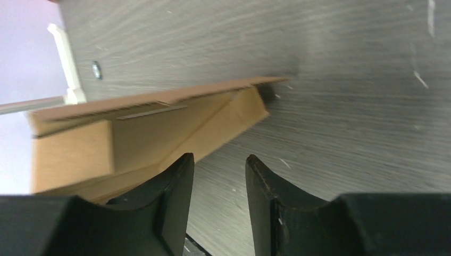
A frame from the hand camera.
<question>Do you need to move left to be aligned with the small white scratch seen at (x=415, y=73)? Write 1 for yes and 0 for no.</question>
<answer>0</answer>
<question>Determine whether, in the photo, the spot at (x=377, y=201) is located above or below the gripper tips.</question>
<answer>below</answer>
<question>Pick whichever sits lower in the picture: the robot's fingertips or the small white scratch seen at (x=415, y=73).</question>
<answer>the robot's fingertips</answer>
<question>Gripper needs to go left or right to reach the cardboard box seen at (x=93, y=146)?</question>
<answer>left</answer>
